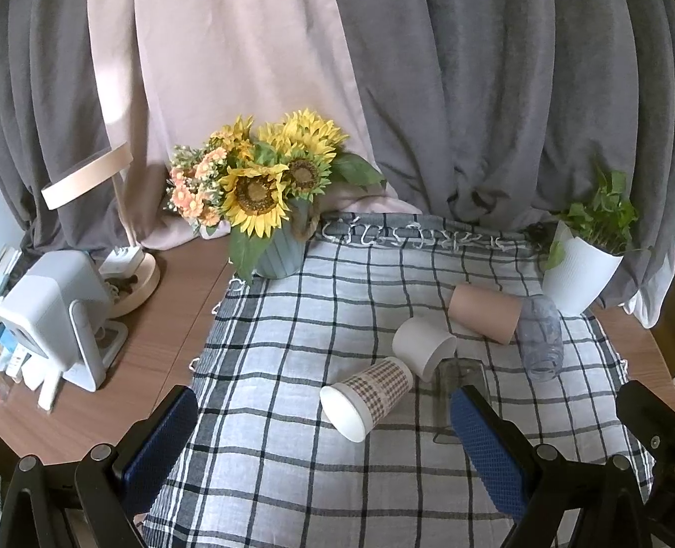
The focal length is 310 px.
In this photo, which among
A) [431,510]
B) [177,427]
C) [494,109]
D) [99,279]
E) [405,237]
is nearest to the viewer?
[177,427]

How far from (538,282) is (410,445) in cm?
42.4

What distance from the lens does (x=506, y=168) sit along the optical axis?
45.9 centimetres

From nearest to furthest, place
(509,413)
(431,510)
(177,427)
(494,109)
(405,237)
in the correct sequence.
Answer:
(177,427) → (431,510) → (509,413) → (494,109) → (405,237)

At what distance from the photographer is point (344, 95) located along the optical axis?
0.48 metres

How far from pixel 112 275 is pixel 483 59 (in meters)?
0.79

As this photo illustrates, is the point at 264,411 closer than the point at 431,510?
No

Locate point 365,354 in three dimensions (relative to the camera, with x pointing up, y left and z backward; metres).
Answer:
(-0.111, -0.039, -0.412)

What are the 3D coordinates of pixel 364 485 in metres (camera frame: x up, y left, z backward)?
(-0.226, -0.032, -0.275)

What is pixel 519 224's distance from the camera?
1.869 feet

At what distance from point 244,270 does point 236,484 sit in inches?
11.13

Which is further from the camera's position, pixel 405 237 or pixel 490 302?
pixel 405 237

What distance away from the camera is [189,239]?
0.66 m

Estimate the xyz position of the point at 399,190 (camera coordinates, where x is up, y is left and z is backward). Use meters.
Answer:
(0.181, -0.133, -0.639)

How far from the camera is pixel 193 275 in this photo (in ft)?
1.86

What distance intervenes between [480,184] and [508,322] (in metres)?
0.29

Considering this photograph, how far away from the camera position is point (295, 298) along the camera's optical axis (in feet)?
1.65

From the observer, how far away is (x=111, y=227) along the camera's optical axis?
63.8 centimetres

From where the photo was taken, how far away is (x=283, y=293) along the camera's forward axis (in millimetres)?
511

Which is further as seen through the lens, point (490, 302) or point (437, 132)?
point (437, 132)

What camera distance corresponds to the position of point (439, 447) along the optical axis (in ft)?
1.00

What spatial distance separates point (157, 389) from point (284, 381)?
19.3 cm

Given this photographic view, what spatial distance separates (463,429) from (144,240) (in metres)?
0.76
